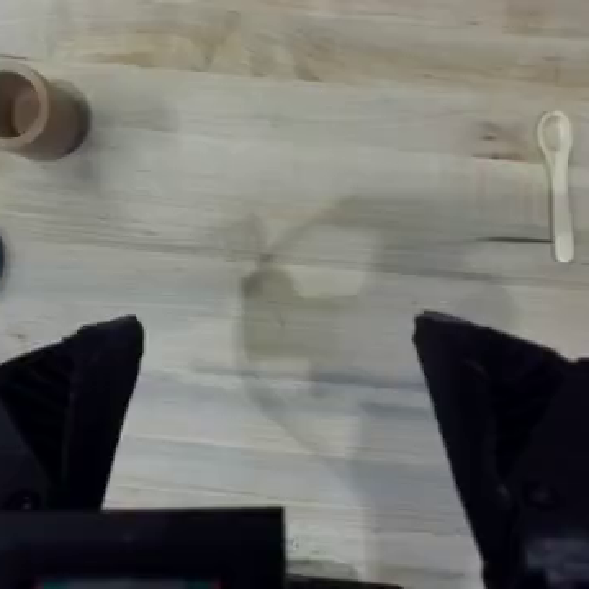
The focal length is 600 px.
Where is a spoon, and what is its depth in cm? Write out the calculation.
Location: (555, 180)
Endpoints: (551, 112), (568, 261)
Apparent size = √((568 - 551)² + (261 - 112)²) = 150 px
Physical size ≈ 11.2 cm
Depth = focal length × physical size / apparent size = 600 × 11.2 / 150 = 44.8 cm
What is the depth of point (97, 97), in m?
0.45
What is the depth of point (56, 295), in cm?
45.8
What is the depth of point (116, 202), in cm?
45.3
